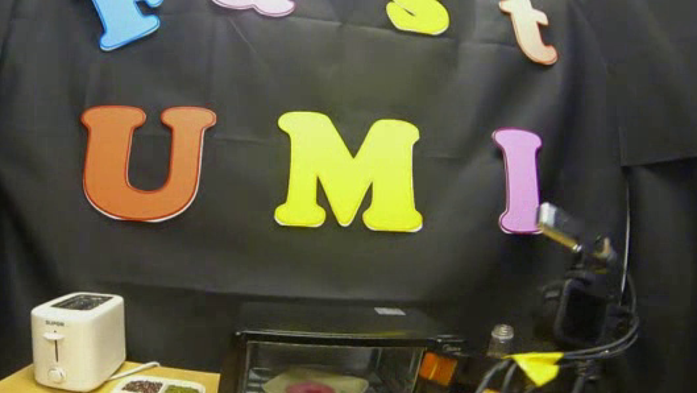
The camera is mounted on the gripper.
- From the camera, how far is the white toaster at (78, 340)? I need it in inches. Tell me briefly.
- About 19.5in from the camera.
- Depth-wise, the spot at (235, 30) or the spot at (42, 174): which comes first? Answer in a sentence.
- The spot at (42, 174) is the nearer one.
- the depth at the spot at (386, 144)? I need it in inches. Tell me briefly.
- Estimated at 37.9in.
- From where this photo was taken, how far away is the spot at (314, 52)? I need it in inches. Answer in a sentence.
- It's about 37.7in away.
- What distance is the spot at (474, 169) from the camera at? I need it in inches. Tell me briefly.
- Close to 38.9in.
